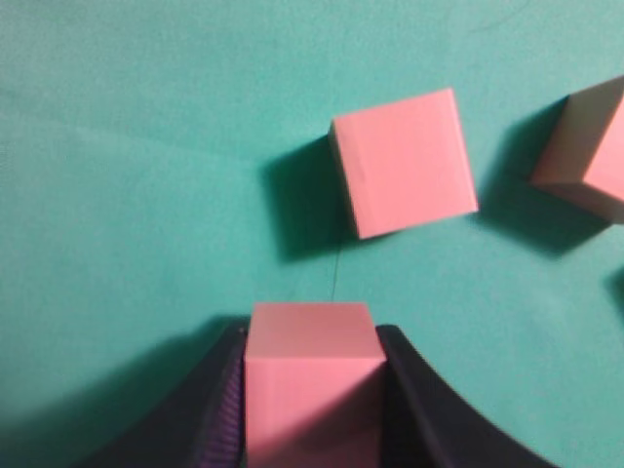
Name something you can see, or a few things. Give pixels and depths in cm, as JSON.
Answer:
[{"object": "cube", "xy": [310, 374], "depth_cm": 10.2}]

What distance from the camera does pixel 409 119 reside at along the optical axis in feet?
0.38

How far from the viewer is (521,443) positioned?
0.232 ft

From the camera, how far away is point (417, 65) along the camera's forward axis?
146 millimetres

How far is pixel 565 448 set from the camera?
151 millimetres

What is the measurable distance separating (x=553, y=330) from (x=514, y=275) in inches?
0.82

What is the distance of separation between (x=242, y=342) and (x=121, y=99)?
3.39 inches

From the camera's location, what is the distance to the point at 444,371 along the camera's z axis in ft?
0.30

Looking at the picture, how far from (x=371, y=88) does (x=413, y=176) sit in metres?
0.04

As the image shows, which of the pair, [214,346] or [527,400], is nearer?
[214,346]

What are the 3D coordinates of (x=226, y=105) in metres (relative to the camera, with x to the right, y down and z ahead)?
(-0.027, -0.034, 0.147)

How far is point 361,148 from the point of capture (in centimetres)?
11.6

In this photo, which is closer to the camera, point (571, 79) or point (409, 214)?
point (409, 214)

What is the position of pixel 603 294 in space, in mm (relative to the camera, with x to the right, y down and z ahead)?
(89, 24, 149)

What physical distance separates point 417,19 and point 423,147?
5.3cm

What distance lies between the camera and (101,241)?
0.486 feet

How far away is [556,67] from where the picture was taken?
0.479ft
